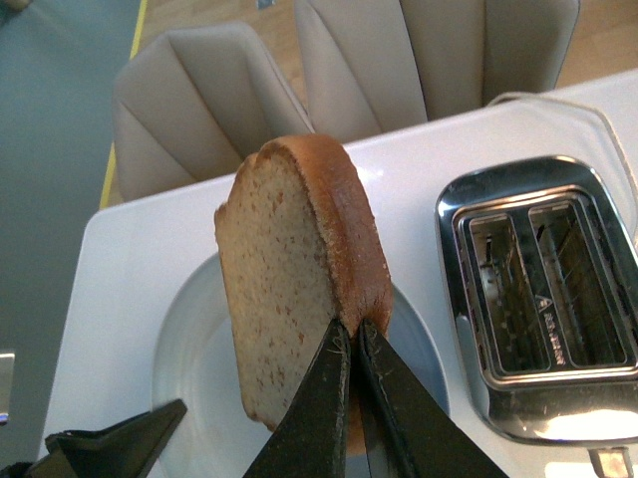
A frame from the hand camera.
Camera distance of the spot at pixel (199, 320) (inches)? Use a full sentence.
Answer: The spot at pixel (199, 320) has a depth from the camera of 11.2 inches.
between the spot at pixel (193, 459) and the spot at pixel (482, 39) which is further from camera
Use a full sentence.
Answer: Of the spot at pixel (193, 459) and the spot at pixel (482, 39), the one with the larger depth is the spot at pixel (482, 39).
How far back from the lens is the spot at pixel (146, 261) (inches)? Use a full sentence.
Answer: Seen from the camera, the spot at pixel (146, 261) lies at a depth of 30.9 inches.
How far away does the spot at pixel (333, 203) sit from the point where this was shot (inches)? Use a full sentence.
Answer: The camera depth at the spot at pixel (333, 203) is 4.2 inches.
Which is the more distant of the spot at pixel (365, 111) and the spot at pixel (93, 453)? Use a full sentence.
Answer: Measured from the camera, the farther of the spot at pixel (365, 111) and the spot at pixel (93, 453) is the spot at pixel (365, 111).
